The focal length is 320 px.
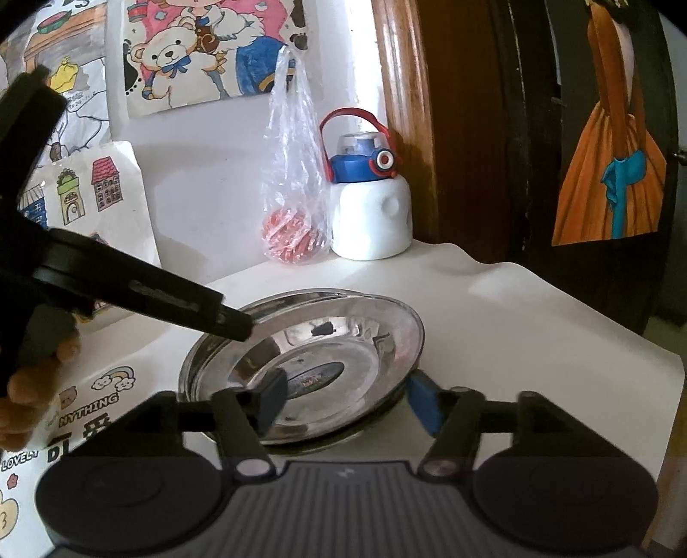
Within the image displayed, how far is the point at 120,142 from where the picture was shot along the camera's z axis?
279 millimetres

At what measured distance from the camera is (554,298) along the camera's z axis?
0.278 metres

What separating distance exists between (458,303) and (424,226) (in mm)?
200

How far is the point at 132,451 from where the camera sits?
5.2cm

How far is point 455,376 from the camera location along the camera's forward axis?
216mm

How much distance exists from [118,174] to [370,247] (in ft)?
1.119

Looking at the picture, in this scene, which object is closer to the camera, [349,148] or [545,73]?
[349,148]

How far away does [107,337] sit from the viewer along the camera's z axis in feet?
1.042

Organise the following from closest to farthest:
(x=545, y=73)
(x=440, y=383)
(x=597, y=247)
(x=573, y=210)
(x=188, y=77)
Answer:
1. (x=440, y=383)
2. (x=188, y=77)
3. (x=545, y=73)
4. (x=573, y=210)
5. (x=597, y=247)

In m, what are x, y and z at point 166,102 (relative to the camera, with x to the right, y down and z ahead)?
(-0.229, -0.248, 0.299)

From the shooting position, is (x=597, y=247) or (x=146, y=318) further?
(x=597, y=247)

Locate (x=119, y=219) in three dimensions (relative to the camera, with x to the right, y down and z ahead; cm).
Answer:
(-29.0, -9.9, 32.0)

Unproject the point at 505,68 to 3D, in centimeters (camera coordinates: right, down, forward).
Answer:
(28.8, -41.7, 40.9)

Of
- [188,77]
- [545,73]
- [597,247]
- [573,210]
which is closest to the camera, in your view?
[188,77]

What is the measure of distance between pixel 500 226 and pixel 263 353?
0.524 meters

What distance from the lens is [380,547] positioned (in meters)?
0.036

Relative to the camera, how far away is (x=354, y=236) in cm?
39.4

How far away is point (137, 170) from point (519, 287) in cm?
46.8

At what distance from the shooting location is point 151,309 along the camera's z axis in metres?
0.109

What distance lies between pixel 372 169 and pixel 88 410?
1.309 ft

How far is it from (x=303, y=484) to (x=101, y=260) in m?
0.099

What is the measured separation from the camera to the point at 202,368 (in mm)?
191

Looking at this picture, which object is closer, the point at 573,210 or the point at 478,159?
the point at 478,159
